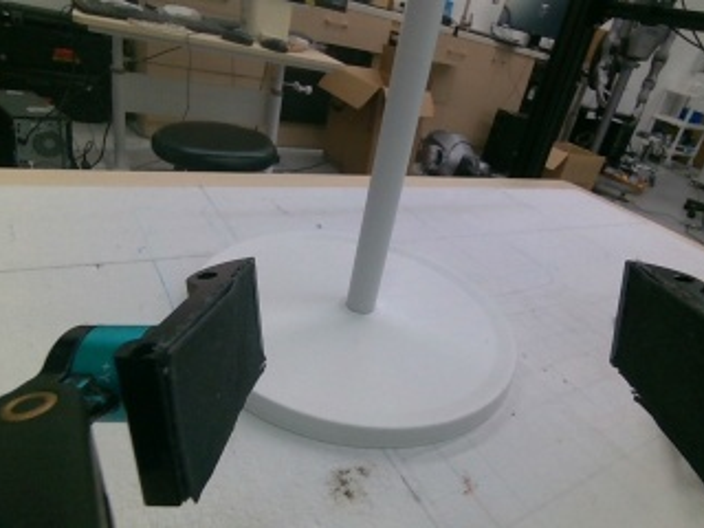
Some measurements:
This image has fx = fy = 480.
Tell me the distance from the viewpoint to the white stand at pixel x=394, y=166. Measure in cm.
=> Maybe 26.3 centimeters.
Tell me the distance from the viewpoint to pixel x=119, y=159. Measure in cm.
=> Maybe 183.6 centimeters.
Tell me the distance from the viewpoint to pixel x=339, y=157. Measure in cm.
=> Maybe 266.2 centimeters.
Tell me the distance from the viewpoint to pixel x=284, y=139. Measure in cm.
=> Maybe 278.1 centimeters.
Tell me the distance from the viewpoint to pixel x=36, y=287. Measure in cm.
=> Maybe 29.3 centimeters.
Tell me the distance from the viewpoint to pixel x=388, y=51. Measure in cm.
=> Maybe 273.1 centimeters.
